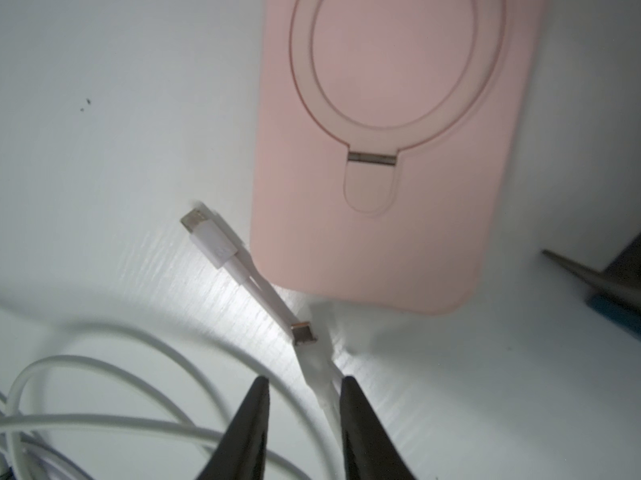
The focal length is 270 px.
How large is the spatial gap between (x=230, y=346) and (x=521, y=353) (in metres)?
0.113

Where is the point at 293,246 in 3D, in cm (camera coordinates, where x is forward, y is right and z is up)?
(9.5, -1.0, -0.2)

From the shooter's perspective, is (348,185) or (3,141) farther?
(3,141)

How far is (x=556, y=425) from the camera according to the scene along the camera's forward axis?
10.6 cm

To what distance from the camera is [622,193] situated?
3.45 inches

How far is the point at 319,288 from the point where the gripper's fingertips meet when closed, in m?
0.034

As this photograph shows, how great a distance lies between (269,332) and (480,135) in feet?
0.328

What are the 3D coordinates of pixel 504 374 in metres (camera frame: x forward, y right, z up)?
(0.105, 0.067, -0.046)

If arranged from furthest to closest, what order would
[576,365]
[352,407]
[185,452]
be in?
[185,452]
[576,365]
[352,407]

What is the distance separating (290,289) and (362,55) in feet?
0.244

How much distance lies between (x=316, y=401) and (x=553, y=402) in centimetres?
8.8

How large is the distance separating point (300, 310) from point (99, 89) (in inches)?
4.51

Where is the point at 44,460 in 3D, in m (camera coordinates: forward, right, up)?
(0.147, -0.160, -0.119)

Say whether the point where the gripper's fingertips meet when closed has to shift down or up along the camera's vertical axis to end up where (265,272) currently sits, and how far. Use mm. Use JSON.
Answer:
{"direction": "up", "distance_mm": 38}

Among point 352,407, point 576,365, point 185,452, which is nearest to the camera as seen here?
point 352,407

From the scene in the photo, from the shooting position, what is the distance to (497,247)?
9.6 cm

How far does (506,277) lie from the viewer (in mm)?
97

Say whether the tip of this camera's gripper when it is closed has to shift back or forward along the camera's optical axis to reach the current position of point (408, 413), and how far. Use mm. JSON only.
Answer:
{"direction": "forward", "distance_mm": 17}

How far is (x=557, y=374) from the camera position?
10.2 cm

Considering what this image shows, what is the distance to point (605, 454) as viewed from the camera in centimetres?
10.6

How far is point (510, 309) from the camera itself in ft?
0.326

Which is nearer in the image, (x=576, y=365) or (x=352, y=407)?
(x=352, y=407)

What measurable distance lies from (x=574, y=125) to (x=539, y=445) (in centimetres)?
10.7

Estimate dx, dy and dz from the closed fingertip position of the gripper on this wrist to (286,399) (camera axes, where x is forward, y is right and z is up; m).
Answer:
(0.024, -0.010, -0.016)

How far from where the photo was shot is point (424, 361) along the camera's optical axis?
0.353ft

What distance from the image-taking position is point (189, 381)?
0.124 m

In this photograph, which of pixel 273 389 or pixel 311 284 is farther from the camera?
pixel 273 389
